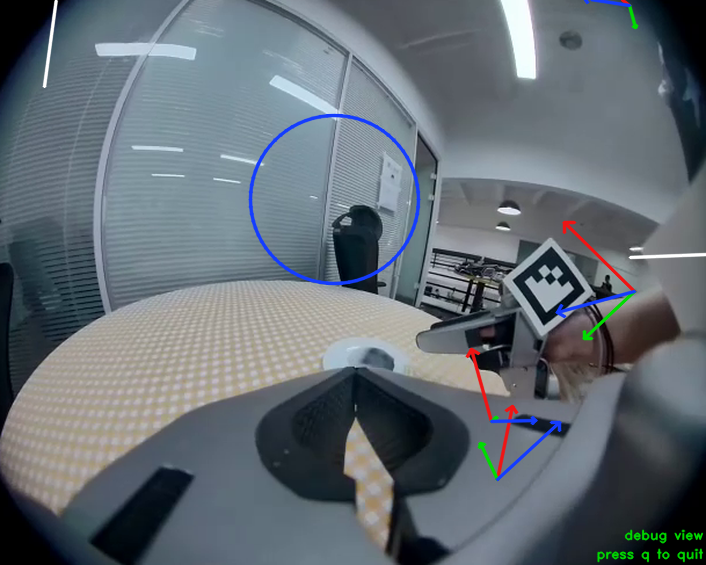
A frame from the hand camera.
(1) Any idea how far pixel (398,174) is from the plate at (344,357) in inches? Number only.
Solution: 66.4
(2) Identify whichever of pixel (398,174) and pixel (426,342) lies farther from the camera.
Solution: pixel (398,174)
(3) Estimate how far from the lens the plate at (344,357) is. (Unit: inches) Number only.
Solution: 11.1
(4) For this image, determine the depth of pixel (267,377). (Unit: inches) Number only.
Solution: 8.8
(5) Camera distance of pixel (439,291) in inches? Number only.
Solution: 124.3
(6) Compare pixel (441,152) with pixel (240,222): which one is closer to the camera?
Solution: pixel (240,222)
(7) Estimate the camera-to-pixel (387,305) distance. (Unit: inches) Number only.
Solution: 22.8
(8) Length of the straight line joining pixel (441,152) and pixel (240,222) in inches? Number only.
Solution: 111.6
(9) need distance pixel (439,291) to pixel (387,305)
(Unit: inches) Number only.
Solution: 118.4
